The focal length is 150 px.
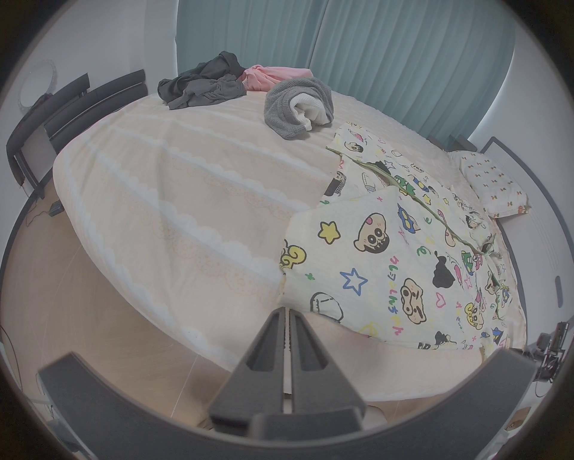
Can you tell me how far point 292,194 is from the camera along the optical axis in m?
0.172

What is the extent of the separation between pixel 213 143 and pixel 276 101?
0.144 meters

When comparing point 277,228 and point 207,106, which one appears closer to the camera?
point 277,228

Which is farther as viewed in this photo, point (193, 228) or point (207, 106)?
point (207, 106)

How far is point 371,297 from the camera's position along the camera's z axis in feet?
0.390

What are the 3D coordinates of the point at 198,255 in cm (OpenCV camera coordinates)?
(-7.1, 2.1, 11.5)

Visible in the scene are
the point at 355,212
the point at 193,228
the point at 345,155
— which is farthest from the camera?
the point at 345,155

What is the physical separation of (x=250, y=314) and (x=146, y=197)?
160 millimetres

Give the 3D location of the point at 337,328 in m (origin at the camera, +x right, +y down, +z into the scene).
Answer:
(0.040, 0.076, 0.103)

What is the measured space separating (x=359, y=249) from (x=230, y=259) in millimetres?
117

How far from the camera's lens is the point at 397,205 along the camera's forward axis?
0.192 m

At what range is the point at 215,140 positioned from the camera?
21.1 cm

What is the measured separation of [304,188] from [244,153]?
10.0cm

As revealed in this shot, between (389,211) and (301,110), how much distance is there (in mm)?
234

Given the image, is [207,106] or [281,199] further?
[207,106]

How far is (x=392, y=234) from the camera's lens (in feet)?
0.506

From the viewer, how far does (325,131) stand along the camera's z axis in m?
0.306

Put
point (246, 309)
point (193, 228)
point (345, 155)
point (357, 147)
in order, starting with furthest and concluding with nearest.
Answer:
1. point (357, 147)
2. point (345, 155)
3. point (193, 228)
4. point (246, 309)

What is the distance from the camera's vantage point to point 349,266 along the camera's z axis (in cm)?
13.1

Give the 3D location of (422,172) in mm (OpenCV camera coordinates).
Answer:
(361, -150, 310)

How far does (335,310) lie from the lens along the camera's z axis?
0.109 meters

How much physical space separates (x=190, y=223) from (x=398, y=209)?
257 mm

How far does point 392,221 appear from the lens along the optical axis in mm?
162
